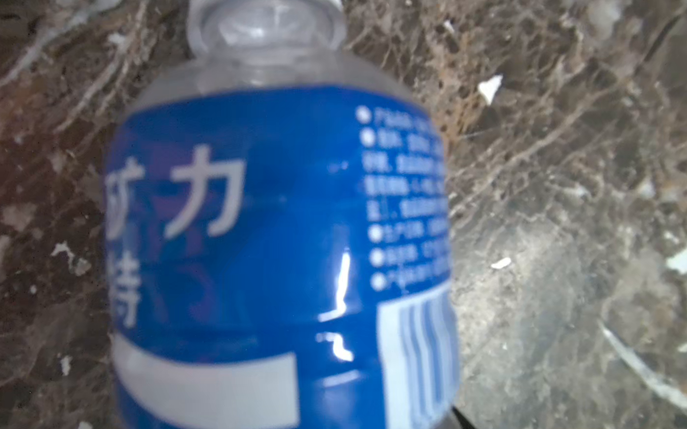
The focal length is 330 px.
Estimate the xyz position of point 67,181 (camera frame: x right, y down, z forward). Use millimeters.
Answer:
(-85, -9, 92)

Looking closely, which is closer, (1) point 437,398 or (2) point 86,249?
(1) point 437,398

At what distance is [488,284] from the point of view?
109 mm

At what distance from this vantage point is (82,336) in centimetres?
9.2

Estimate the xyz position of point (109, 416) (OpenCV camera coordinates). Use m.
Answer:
(-0.073, 0.059, 0.092)

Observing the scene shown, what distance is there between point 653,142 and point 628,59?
0.025 metres

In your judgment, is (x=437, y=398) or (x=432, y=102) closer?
(x=437, y=398)

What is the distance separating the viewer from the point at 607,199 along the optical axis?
0.114 meters

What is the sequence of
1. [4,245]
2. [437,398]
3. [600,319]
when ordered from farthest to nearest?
[600,319], [4,245], [437,398]

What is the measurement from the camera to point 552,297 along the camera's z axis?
0.112m

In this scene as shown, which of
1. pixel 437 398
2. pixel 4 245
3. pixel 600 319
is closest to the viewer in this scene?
pixel 437 398

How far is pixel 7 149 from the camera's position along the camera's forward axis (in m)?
0.090

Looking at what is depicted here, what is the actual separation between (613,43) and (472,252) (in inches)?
2.91

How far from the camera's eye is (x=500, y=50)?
0.364 ft

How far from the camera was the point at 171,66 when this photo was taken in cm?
9.7

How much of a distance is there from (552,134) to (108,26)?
0.141 meters

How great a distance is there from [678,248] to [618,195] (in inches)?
0.96

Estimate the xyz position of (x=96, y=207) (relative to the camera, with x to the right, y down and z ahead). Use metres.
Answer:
(-0.077, -0.002, 0.094)

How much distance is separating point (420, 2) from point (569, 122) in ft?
0.189

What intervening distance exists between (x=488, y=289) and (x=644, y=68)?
80 millimetres

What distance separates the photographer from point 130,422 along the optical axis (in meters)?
0.049

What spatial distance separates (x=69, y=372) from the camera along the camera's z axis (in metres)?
0.091

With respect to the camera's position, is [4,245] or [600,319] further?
[600,319]
